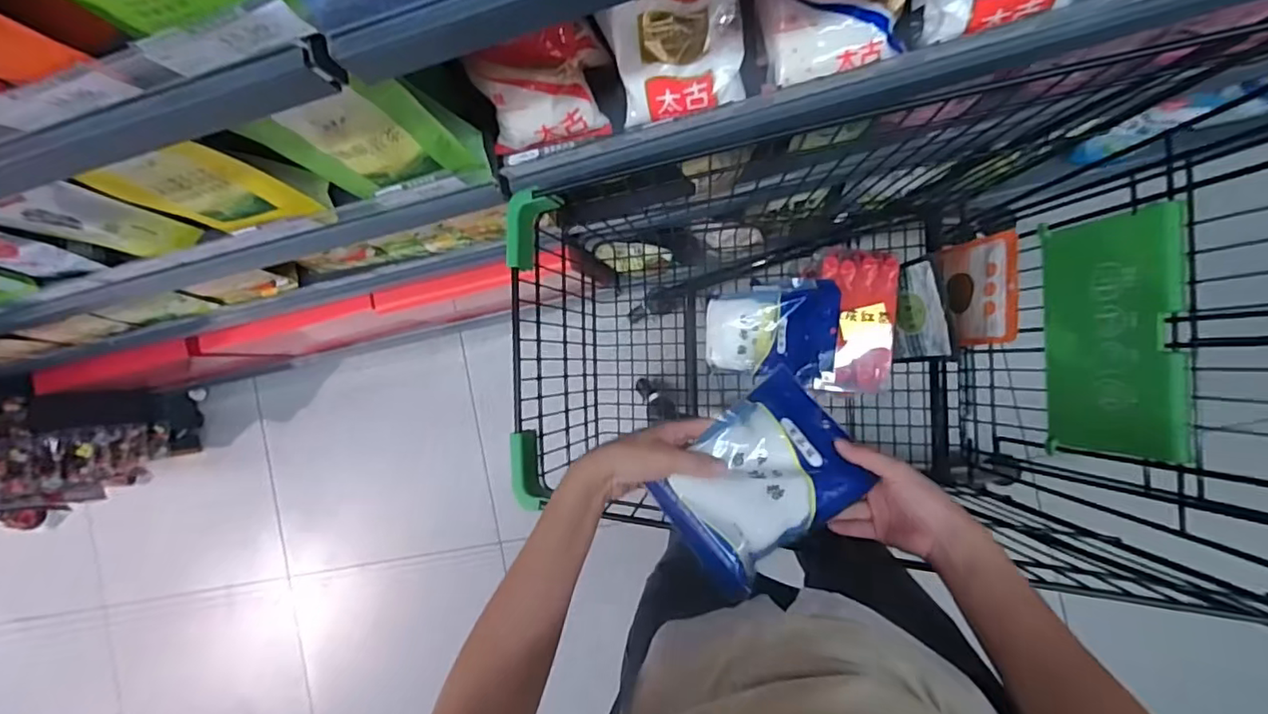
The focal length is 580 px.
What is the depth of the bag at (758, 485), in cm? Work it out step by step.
Opposite edges: (689, 549), (838, 424)
Physical span ≈ 17.0 cm
Span in pixels = √((838 − 689)² + (549 − 424)²) = 194 px
Depth = focal length × physical span / span in pixels = 580 × 17.0 / 194 = 50.8 cm
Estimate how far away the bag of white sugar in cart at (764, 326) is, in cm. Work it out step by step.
Opposite edges: (705, 332), (839, 332)
Physical span ≈ 18.8 cm
Span in pixels = 839 − 705 = 134 px
Depth = focal length × physical span / span in pixels = 580 × 18.8 / 134 = 81.4 cm
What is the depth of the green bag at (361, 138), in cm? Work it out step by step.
Opposite edges: (234, 129), (490, 176)
Physical span ≈ 25.3 cm
Span in pixels = √((490 − 234)² + (176 − 129)²) = 260 px
Depth = focal length × physical span / span in pixels = 580 × 25.3 / 260 = 56.4 cm
